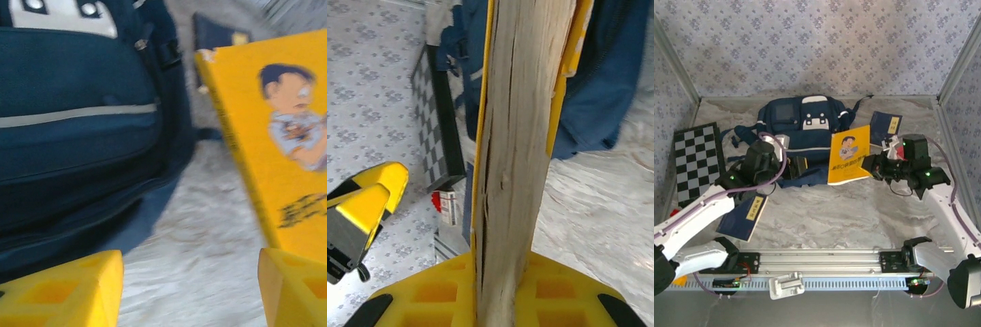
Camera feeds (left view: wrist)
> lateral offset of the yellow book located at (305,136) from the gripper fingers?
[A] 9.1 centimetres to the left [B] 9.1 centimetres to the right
B
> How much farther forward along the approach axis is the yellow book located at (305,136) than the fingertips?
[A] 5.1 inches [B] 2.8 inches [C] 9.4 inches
A
